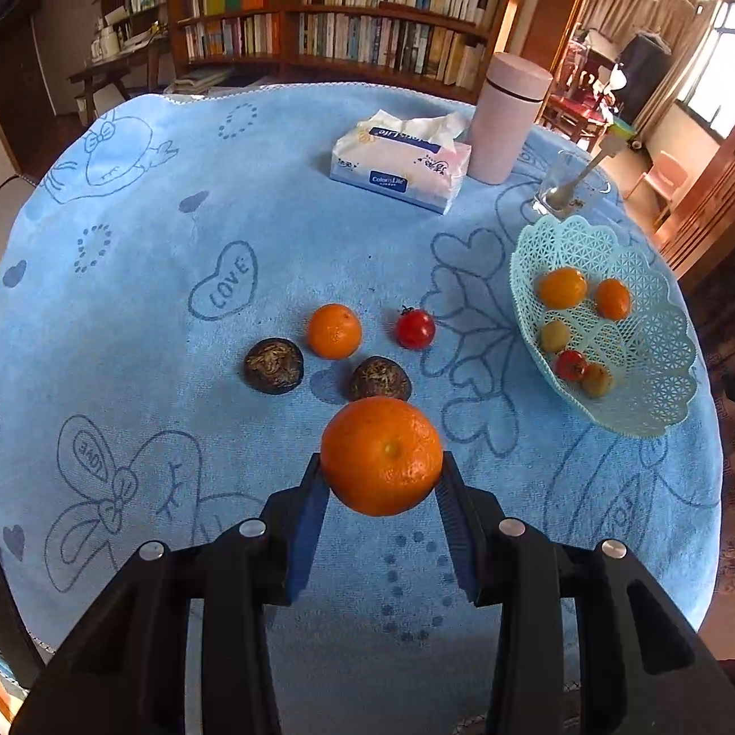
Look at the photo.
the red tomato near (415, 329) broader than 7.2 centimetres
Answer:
No.
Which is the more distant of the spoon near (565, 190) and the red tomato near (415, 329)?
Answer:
The spoon.
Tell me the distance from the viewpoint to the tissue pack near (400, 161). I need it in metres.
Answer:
Approximately 0.284 metres.
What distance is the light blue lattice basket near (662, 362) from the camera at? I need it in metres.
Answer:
Approximately 0.259 metres.
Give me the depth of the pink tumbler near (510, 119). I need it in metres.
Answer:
Approximately 0.270 metres.
